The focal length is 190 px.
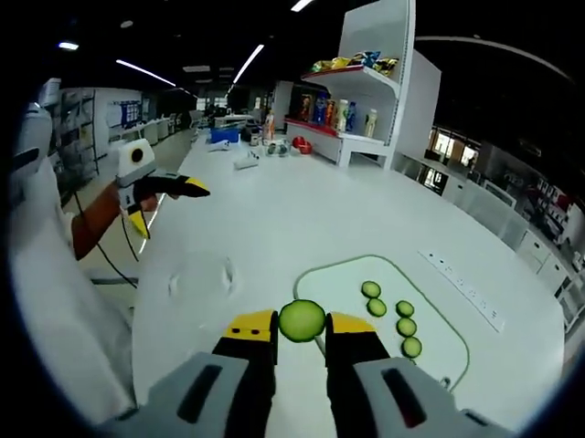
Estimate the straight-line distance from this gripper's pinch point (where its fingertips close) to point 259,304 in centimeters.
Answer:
15.0

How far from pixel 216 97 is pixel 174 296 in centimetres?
714.2

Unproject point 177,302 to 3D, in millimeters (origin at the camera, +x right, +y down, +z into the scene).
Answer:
(-180, 118, 212)

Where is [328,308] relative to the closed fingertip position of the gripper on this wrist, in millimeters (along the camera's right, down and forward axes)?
(22, 68, 118)

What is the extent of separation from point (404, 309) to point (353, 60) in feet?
3.59

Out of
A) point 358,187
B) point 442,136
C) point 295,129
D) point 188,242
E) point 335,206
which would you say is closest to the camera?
point 188,242

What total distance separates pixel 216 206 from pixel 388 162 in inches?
40.07

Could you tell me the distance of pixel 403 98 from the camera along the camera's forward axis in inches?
33.15

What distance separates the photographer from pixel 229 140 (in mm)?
1152

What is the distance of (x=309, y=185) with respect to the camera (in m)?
0.64

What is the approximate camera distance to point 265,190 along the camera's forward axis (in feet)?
1.83

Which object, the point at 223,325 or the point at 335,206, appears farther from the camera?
the point at 335,206

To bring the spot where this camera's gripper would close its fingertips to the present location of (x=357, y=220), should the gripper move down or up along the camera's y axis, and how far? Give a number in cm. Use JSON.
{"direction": "up", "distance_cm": 5.4}

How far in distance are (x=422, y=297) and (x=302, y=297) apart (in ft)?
0.70

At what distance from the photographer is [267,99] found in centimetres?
569.1

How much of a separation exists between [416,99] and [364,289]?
10.162ft

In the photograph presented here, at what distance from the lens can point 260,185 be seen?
1.914 ft

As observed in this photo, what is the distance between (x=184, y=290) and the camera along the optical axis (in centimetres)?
23.1

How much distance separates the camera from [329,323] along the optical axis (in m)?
0.10

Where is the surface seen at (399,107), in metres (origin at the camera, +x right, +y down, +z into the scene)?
(0.548, -0.647, 0.869)

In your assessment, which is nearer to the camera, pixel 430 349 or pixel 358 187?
pixel 430 349

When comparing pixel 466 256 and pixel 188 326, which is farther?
pixel 466 256

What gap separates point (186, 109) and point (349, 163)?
673.2 centimetres

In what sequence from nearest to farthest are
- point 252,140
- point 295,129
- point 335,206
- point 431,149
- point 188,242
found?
1. point 188,242
2. point 335,206
3. point 252,140
4. point 295,129
5. point 431,149

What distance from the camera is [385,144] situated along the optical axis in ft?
3.27

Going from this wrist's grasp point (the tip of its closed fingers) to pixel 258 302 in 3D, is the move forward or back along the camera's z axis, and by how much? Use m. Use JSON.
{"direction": "forward", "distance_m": 0.117}

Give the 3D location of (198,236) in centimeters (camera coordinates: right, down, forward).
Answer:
(-20.9, 3.4, 33.9)
